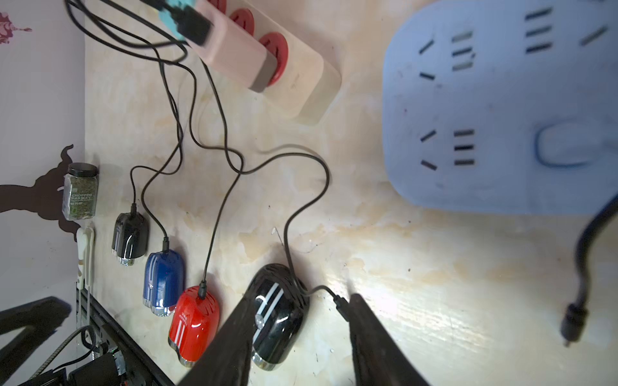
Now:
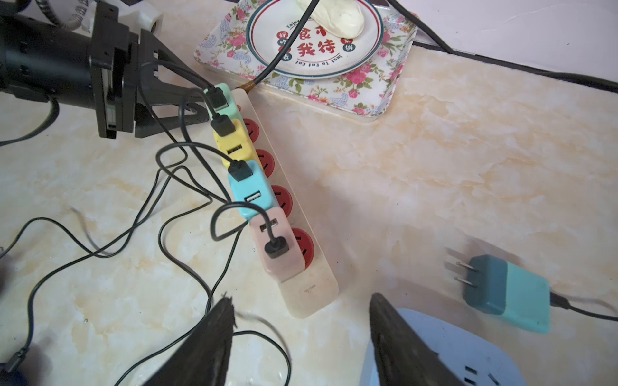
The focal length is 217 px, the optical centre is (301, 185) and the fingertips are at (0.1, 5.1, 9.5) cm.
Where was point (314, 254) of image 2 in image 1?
[289, 46]
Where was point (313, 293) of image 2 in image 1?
[300, 83]
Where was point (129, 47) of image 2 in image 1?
out of view
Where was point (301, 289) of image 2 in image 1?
[287, 88]
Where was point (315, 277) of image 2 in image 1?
[296, 67]
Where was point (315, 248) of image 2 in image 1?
[287, 39]
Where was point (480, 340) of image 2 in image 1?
out of view
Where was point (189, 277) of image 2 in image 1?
[223, 152]
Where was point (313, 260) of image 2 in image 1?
[289, 52]
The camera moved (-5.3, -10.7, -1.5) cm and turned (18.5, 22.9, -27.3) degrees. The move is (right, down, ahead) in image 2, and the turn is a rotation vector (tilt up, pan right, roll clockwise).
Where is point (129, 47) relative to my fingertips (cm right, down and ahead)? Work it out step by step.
Match in image 1: out of view, so can't triangulate
Depth by eye ≈ 18.7 cm
Right of the camera ≈ -14.9 cm
Down from the camera ≈ -11.2 cm
From the fingertips = (right, down, depth) − fingertips = (-14.9, -11.2, 18.7) − (0.1, 5.1, 9.5) = (-15.0, -16.3, 9.2) cm
Between the fingers? no
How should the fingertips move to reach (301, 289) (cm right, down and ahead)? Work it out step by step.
Match in image 1: (287, 88)
Lens distortion: small, but non-square pixels can throw off triangulation
Depth by eye ≈ 17.8 cm
Right of the camera ≈ 0.0 cm
Down from the camera ≈ 7.9 cm
From the fingertips = (right, down, depth) − fingertips = (0.0, 7.9, 17.8) − (0.1, 5.1, 9.5) = (-0.1, 2.8, 8.3) cm
Between the fingers? no
